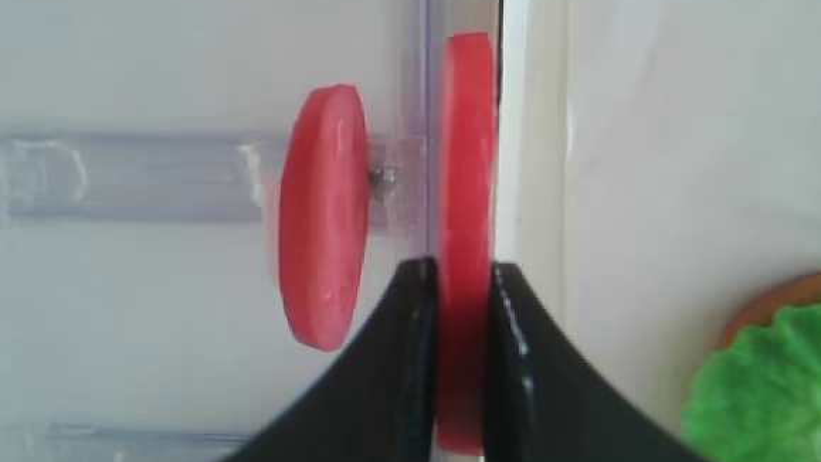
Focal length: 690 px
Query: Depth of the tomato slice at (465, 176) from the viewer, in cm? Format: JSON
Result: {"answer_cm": 10.3}
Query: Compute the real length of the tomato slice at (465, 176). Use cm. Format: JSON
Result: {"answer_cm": 6.6}
